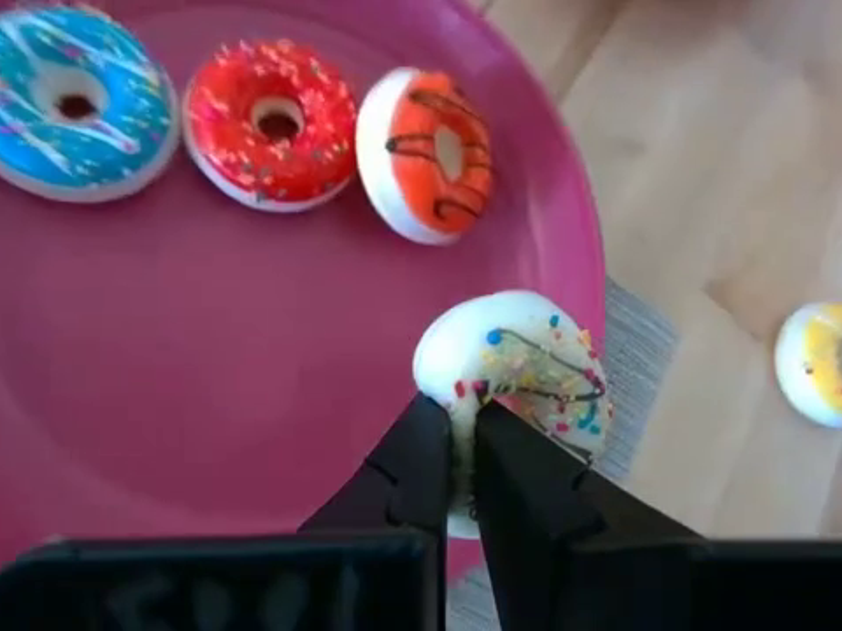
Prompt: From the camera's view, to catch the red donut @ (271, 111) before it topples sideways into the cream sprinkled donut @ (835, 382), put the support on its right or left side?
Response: right

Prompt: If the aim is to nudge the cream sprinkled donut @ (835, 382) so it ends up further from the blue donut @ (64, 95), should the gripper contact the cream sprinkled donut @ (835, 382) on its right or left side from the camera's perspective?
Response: left

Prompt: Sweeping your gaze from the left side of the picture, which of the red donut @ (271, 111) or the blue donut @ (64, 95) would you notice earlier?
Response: the blue donut

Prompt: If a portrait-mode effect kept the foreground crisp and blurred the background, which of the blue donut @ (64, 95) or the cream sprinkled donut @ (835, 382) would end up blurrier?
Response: the cream sprinkled donut

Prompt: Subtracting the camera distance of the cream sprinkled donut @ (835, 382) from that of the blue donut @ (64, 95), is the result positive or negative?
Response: negative

